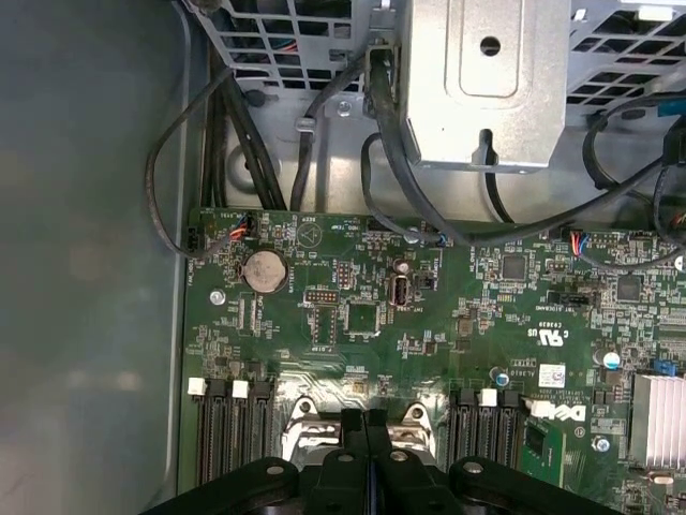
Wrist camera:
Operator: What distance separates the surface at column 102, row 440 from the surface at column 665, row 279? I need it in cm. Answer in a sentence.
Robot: The distance separating the surface at column 102, row 440 and the surface at column 665, row 279 is roughly 25.9 cm.
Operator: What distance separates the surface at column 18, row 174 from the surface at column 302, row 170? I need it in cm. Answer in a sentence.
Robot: The distance separating the surface at column 18, row 174 and the surface at column 302, row 170 is roughly 13.9 cm.
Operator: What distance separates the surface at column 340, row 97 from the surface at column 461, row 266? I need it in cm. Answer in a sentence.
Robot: The distance separating the surface at column 340, row 97 and the surface at column 461, row 266 is roughly 10.6 cm.
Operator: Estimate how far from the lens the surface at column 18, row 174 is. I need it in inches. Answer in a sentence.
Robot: The camera is separated from the surface at column 18, row 174 by 3.8 in.
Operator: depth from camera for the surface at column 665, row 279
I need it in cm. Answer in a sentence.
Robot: Along the camera's viewing axis, the surface at column 665, row 279 is 21.0 cm out.
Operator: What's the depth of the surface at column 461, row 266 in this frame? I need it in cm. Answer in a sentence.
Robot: In this image, the depth of the surface at column 461, row 266 is roughly 21.0 cm.
